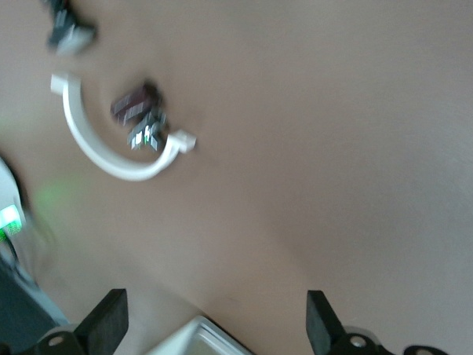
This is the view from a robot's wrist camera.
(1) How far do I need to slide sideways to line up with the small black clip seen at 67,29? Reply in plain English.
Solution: Roughly 17.2 cm to the left for the small black clip seen at 67,29.
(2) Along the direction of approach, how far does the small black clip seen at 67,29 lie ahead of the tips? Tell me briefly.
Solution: 18.0 cm ahead.
